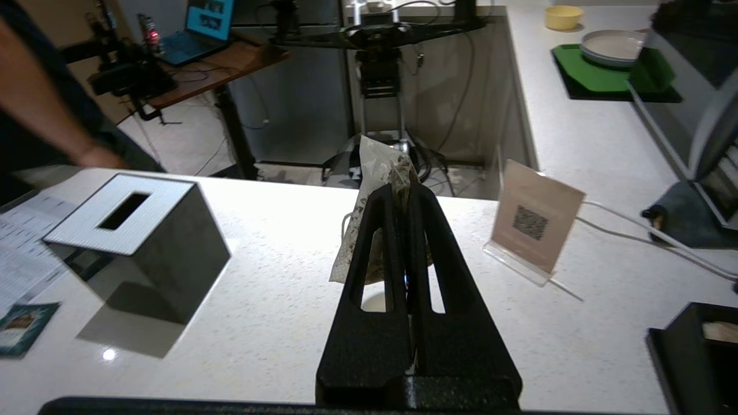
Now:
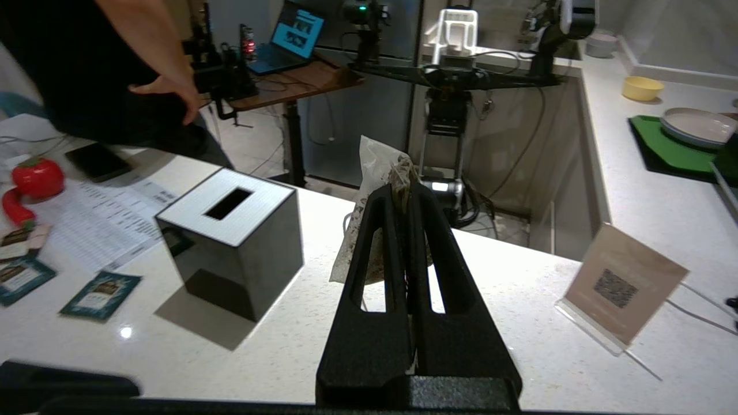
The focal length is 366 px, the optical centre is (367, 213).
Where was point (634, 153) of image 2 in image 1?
[558, 84]
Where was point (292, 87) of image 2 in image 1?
[212, 74]
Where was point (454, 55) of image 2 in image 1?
[375, 12]
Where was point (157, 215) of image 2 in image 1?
[43, 238]
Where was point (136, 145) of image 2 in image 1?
[45, 166]
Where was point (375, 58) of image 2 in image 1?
[296, 28]
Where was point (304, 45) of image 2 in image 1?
[219, 27]
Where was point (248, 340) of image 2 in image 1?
[178, 344]
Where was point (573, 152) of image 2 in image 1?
[508, 92]
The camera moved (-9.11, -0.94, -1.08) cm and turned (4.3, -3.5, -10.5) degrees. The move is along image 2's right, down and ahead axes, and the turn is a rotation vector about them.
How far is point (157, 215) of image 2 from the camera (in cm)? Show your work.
In image 1: (43, 238)
Lens distortion: small
With the camera's turn undone = (43, 238) rotated by (-4.3, 3.5, 10.5) degrees = (79, 209)
Parallax in x = 79 - 157 = -78 px
Pixels from centre = 79 - 367 = -288 px
Depth = (focal length * move right - pixels from centre * move ahead) / parallax = (366 * (-9.11) - (-288) * (-1.08)) / (-78) = (-3334.26 - 311.04) / (-78) = -3645.3 / (-78) = 46.7 cm
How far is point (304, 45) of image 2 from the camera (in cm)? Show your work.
In image 1: (219, 27)
Lens distortion: small
With the camera's turn undone = (219, 27) rotated by (-4.3, 3.5, 10.5) degrees = (281, 43)
Parallax in x = 281 - 304 = -23 px
Pixels from centre = 281 - 367 = -86 px
Depth = (focal length * move right - pixels from centre * move ahead) / parallax = (366 * (-9.11) - (-86) * (-1.08)) / (-23) = (-3334.26 - 92.88) / (-23) = -3427.14 / (-23) = 149.0 cm
